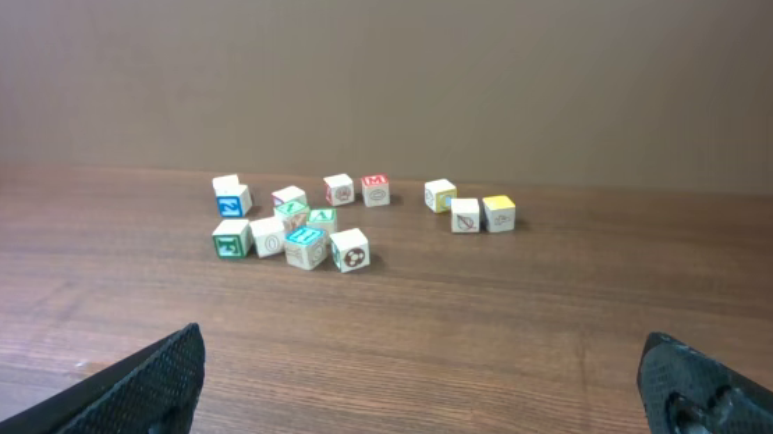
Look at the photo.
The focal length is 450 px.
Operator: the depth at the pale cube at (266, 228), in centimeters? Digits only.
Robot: 46.8
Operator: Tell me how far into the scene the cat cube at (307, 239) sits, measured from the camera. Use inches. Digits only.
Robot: 17.6
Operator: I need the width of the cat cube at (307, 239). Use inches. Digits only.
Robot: 1.6
